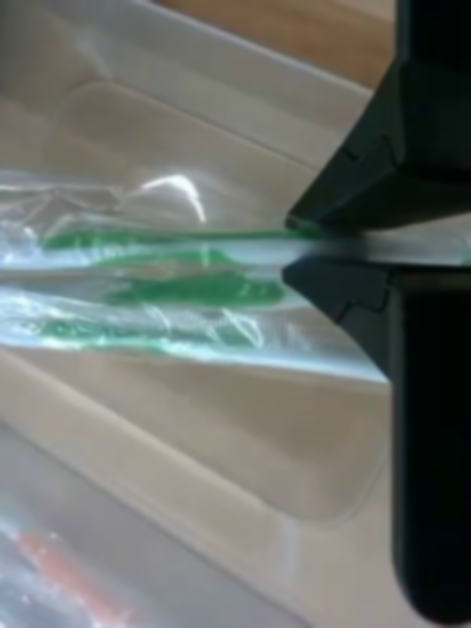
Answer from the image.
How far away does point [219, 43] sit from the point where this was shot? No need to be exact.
6 inches.
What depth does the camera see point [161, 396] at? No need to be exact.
7 inches.
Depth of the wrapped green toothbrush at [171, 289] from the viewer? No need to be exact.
5 inches.
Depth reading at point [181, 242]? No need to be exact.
4 inches.
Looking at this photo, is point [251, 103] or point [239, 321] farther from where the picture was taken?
Point [251, 103].
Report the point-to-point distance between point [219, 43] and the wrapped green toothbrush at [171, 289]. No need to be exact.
4 inches.
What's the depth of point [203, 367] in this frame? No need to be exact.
7 inches.
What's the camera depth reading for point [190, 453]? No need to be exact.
7 inches.
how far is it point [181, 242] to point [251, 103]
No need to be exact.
3 inches.
